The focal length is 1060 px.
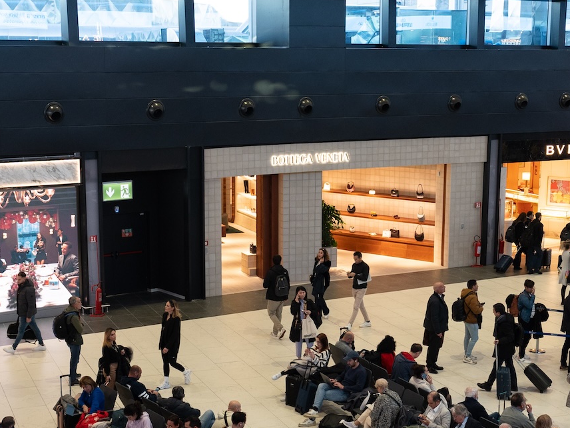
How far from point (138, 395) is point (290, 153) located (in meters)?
10.6

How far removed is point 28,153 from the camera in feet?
67.8

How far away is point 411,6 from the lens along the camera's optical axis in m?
25.5

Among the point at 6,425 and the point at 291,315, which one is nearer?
the point at 6,425

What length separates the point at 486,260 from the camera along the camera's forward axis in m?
27.4

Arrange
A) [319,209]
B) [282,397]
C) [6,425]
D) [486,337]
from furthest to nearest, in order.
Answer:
[319,209] → [486,337] → [282,397] → [6,425]

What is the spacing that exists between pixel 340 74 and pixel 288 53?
147cm

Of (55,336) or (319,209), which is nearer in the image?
(55,336)

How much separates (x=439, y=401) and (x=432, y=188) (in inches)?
603

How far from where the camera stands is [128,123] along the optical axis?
71.3 ft

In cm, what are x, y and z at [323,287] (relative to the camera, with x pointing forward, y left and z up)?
(1983, -72, -138)

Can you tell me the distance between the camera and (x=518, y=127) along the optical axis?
27118 millimetres

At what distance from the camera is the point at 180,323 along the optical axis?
17.7 m

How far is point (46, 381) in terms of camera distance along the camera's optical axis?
675 inches

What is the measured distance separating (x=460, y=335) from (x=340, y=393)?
19.0ft

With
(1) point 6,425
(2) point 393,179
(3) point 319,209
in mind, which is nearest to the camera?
(1) point 6,425

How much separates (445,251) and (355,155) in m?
4.07

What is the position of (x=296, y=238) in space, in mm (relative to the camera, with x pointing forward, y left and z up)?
(24531, -271, -571)

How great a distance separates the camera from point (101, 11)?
21.5 metres

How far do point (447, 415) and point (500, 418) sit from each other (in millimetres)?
660

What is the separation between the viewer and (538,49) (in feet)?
88.8

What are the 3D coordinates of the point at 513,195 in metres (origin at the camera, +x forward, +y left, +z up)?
(32.86, -7.09, 0.58)

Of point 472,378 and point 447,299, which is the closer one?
point 472,378
